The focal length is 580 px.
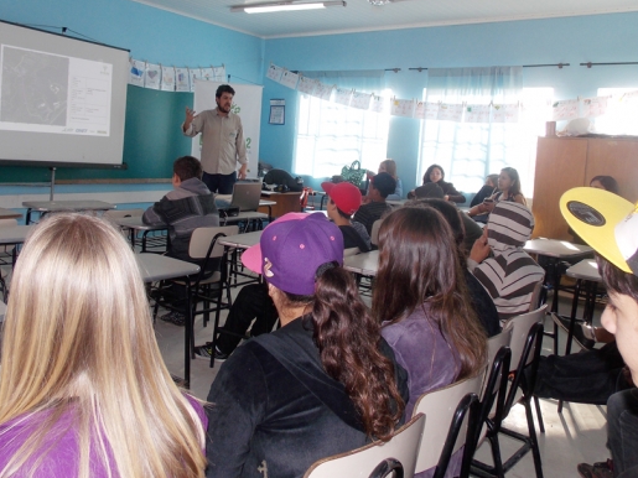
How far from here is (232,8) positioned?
7385 millimetres

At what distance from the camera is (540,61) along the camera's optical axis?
670 centimetres

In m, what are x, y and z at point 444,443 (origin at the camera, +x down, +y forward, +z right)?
(0.52, 1.47, 0.32)

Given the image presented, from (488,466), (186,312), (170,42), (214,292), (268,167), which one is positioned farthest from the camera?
(268,167)

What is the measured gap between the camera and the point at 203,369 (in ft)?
11.0

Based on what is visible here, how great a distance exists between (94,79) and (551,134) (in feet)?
15.5

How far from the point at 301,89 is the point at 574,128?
428cm

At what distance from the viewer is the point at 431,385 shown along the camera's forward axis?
157 centimetres

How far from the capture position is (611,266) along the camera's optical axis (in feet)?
2.45

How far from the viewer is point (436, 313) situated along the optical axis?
1593 millimetres

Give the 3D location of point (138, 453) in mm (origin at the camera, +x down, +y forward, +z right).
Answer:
(300, 814, -252)

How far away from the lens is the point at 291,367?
111 cm

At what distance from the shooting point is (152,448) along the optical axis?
83 centimetres

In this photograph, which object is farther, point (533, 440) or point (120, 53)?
point (120, 53)

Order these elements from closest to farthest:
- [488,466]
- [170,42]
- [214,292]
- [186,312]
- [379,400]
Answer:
[379,400] < [488,466] < [186,312] < [214,292] < [170,42]

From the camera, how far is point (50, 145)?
5873 millimetres

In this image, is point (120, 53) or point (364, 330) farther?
point (120, 53)

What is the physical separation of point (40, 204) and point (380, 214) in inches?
100

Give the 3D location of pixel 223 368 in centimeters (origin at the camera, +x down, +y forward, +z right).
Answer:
(25, 112, -18)

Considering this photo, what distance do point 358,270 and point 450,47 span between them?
5307 millimetres

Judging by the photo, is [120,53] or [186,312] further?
[120,53]

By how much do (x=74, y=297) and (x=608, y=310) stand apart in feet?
2.45

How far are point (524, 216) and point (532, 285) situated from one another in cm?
32
